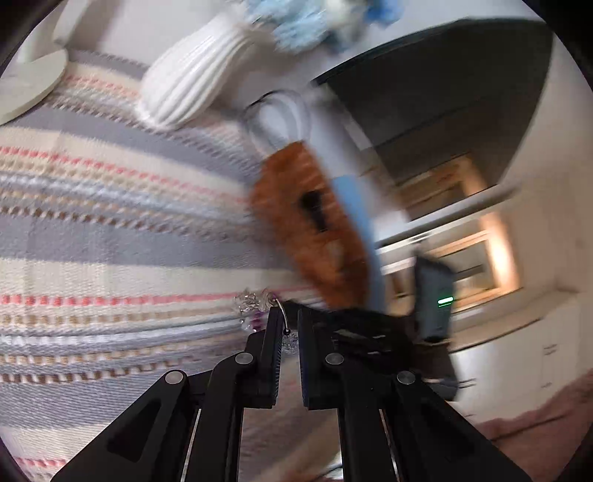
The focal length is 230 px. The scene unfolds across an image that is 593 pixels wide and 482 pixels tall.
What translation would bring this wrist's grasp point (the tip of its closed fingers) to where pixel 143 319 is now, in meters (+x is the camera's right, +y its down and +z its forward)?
(-0.121, 0.021, 0.022)

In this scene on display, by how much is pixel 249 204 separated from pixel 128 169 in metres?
0.180

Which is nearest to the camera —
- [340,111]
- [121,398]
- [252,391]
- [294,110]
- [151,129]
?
[252,391]

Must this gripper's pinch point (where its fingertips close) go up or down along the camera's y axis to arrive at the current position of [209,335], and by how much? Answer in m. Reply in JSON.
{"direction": "down", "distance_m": 0.046}

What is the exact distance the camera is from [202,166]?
0.266 meters

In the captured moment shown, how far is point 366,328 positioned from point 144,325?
0.202m

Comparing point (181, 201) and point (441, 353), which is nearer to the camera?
point (441, 353)

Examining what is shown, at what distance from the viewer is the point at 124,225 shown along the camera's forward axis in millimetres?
162

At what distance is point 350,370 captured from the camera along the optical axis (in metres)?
0.067

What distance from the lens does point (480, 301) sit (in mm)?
2135

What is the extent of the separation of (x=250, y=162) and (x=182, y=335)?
289 mm

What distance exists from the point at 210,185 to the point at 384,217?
3.753 feet

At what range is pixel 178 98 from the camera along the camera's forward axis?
0.182 m

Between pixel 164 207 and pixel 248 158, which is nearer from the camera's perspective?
pixel 164 207

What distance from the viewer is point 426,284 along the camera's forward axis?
0.464ft

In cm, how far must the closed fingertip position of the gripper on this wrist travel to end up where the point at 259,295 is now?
15.2

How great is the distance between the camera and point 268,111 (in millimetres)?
398

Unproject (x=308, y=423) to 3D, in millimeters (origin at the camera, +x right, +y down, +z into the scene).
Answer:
(22, 238, 250)

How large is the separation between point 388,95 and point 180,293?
407mm

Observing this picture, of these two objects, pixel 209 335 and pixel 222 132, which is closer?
pixel 209 335

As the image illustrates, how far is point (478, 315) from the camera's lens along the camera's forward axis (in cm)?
212.8

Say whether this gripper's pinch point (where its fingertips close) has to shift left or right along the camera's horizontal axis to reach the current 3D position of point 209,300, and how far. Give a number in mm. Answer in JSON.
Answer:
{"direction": "left", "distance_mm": 83}

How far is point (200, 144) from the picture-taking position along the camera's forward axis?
0.889 ft

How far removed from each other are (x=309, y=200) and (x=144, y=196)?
0.268 m

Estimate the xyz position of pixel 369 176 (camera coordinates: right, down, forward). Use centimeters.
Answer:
(27.6, -26.8, 74.8)

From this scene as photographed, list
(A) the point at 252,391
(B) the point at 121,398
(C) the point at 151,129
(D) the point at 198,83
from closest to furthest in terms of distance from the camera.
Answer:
1. (A) the point at 252,391
2. (B) the point at 121,398
3. (D) the point at 198,83
4. (C) the point at 151,129

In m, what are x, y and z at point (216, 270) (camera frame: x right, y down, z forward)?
(-0.081, 0.019, 0.236)
